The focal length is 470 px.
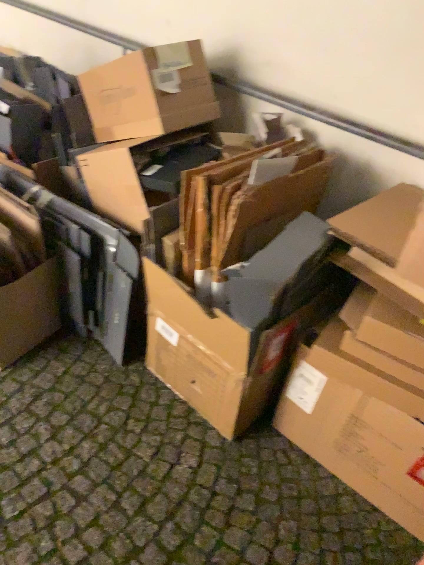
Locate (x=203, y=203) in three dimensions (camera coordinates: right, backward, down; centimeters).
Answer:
(-2, -121, -19)

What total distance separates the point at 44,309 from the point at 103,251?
11.8 inches

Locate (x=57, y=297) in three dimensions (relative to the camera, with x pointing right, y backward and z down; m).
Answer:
(-0.56, -1.69, 0.08)

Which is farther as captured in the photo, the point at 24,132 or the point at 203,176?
the point at 24,132

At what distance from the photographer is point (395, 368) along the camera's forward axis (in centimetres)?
108

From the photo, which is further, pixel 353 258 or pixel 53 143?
pixel 53 143

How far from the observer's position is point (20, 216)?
1523 millimetres

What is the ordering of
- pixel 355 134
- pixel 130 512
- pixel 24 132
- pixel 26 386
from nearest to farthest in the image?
pixel 130 512 → pixel 355 134 → pixel 26 386 → pixel 24 132

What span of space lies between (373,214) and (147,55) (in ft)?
3.32

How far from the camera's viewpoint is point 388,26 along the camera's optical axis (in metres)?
1.29

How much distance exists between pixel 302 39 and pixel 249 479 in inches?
53.4

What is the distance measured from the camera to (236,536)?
1259mm

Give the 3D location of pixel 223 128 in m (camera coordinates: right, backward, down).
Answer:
(0.05, -1.78, -0.57)

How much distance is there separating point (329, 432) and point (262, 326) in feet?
1.45

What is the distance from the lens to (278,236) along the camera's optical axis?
1.26 metres

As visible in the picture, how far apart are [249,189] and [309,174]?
0.82 feet

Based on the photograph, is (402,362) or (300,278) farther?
(300,278)

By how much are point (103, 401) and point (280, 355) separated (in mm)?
631

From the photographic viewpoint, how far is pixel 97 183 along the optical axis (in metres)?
1.59

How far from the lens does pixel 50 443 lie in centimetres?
140

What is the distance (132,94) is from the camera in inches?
59.5

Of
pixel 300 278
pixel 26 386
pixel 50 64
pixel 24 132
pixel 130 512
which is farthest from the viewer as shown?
pixel 50 64

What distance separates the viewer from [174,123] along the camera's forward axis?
57.2 inches
